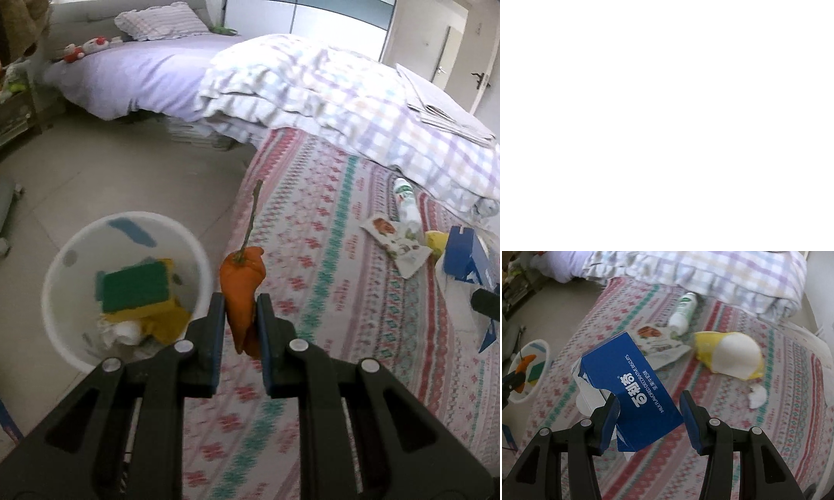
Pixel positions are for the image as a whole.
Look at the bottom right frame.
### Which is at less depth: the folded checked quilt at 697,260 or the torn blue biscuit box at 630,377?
The torn blue biscuit box.

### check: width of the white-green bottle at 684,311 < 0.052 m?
Yes.

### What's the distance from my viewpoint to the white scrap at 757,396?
18.6 cm.

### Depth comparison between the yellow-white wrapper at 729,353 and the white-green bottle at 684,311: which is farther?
The white-green bottle.

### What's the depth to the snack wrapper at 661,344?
26.2 cm.

